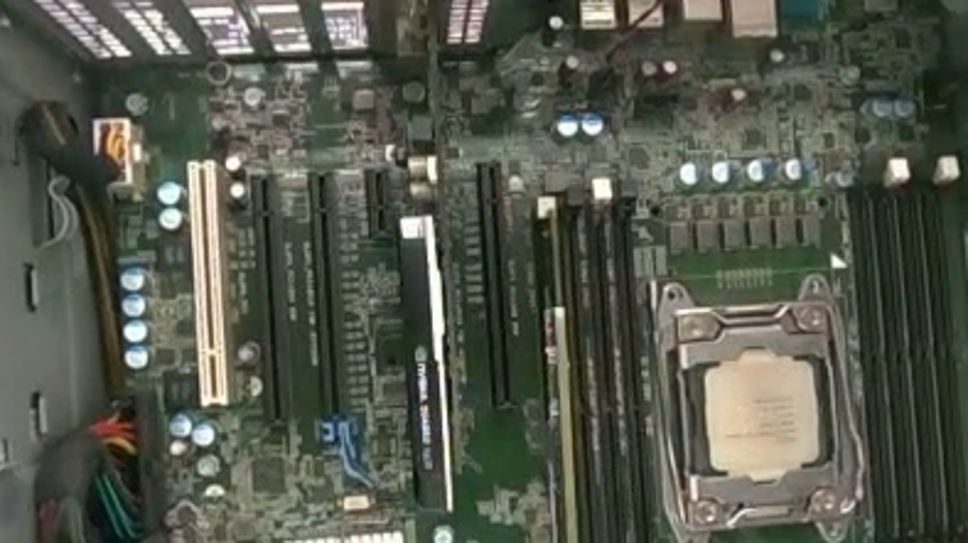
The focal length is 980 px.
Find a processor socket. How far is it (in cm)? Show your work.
Position in the image: (757, 436)
Edges: (750, 306), (766, 524)
Size in the image = √((766 − 750)² + (524 − 306)²) = 219 px
Actual size ≈ 8.2 cm
Depth = focal length × actual size ÷ size in the image = 980 × 8.2 ÷ 219 = 36.7 cm
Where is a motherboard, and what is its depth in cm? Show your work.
Position in the image: (497, 332)
Edges: (160, 437), (967, 355)
Size in the image = √((967 − 160)² + (437 − 355)²) = 811 px
Actual size ≈ 30.7 cm
Depth = focal length × actual size ÷ size in the image = 980 × 30.7 ÷ 811 = 37.1 cm
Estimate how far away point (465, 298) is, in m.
0.36
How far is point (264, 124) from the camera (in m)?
0.36
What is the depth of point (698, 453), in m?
0.36
